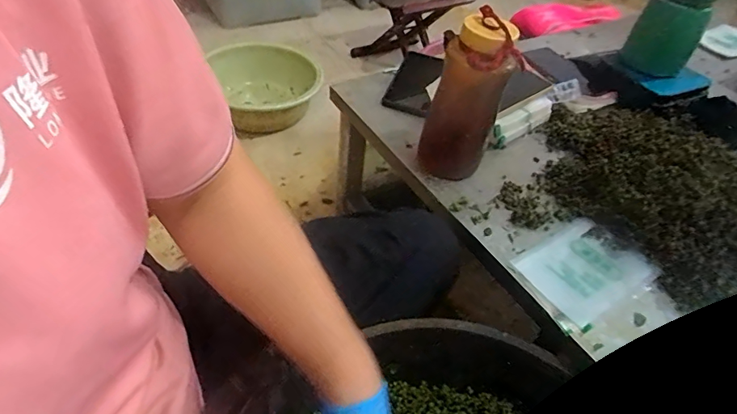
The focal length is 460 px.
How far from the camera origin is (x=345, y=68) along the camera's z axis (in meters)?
1.89

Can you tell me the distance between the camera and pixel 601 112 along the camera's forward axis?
0.80 meters

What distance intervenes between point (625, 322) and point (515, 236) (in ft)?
0.49

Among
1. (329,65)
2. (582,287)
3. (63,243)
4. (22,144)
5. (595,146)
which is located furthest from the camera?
(329,65)

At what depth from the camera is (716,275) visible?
0.52 m

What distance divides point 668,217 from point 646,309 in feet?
0.40

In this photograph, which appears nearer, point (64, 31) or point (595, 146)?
point (64, 31)

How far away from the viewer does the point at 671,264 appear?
532mm

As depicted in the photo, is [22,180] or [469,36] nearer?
[22,180]

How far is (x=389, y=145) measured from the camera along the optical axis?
2.252 ft

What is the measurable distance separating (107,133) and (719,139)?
0.84m

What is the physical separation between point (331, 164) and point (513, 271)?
34.81 inches

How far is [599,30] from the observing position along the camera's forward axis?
1.04 m

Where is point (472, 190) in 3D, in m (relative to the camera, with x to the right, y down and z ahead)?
(0.142, -0.023, 0.630)

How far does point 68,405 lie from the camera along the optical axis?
0.22 metres

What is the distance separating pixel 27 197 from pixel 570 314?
0.49 meters

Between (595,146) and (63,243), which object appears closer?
(63,243)

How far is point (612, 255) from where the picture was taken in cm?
55.4

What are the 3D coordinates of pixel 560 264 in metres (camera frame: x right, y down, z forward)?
(0.227, 0.068, 0.544)

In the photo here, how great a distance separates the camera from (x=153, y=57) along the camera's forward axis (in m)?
0.24

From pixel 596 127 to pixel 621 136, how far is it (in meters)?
0.04

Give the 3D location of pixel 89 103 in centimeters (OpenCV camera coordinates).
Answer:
(-13.1, -4.8, 21.6)

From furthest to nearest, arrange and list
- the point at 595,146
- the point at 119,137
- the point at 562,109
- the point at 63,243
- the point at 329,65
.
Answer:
the point at 329,65, the point at 562,109, the point at 595,146, the point at 119,137, the point at 63,243
